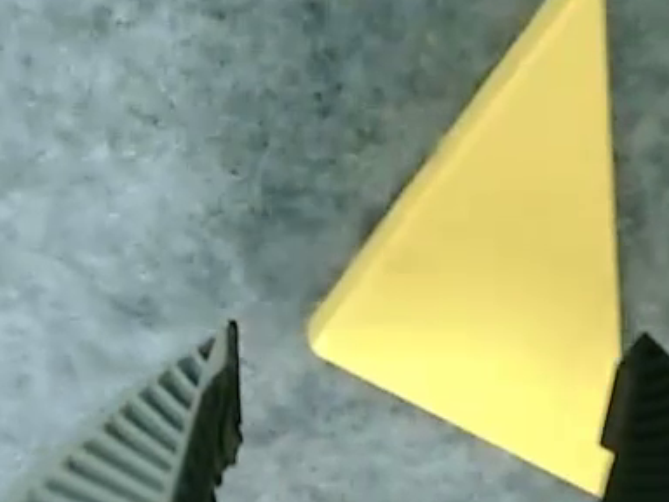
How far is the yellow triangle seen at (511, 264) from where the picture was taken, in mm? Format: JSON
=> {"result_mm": 122}
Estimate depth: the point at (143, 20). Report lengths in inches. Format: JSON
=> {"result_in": 4.3}
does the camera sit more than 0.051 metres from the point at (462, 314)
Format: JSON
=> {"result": true}
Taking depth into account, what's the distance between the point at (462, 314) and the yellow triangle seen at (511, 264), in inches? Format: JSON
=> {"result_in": 0.5}
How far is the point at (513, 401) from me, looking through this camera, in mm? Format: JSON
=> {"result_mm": 135}
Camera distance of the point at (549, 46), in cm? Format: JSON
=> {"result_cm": 10.6}
